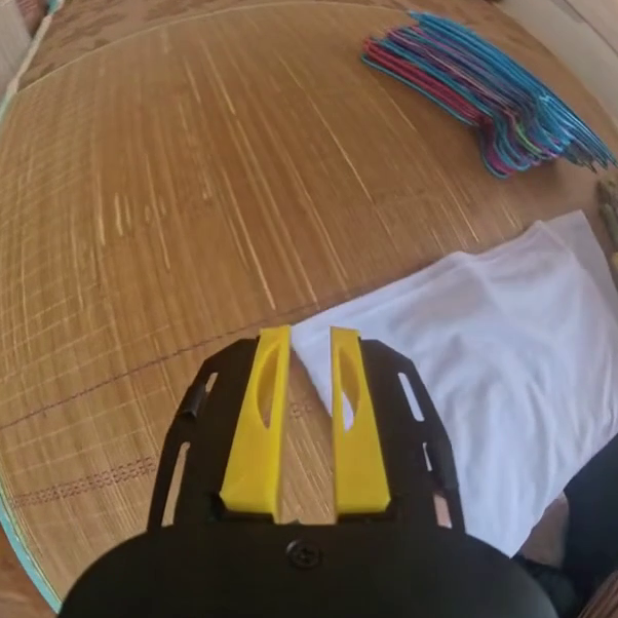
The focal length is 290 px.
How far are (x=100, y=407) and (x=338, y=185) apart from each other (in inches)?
16.23

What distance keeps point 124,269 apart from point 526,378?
53.7 centimetres

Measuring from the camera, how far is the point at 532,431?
0.294 m

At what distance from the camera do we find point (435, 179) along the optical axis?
0.408m

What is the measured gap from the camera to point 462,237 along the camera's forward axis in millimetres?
386

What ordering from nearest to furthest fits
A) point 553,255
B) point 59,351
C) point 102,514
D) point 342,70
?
point 102,514
point 59,351
point 553,255
point 342,70

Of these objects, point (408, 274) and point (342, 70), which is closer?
point (408, 274)

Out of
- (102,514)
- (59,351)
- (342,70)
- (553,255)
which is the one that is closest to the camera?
(102,514)

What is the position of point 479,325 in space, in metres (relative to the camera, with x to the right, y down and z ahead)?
(0.221, 0.020, 0.337)

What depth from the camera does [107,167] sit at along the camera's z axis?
1.151ft

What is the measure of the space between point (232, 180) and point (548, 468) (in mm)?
598

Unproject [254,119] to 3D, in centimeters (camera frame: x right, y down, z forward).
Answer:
(-8.7, -29.7, 39.8)

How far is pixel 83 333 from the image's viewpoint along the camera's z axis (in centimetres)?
29.2

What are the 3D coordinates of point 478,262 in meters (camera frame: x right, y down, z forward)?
(0.242, -0.070, 0.371)

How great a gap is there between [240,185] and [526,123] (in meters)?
0.454

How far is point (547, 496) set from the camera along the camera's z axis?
10.82 inches

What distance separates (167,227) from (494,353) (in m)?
0.448

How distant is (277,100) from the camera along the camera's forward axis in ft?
1.362

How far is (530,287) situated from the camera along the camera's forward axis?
358 millimetres

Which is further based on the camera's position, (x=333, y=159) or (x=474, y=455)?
(x=333, y=159)

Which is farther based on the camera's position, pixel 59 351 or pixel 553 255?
pixel 553 255

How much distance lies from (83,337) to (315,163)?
38.1 centimetres

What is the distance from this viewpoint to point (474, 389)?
1.021 ft
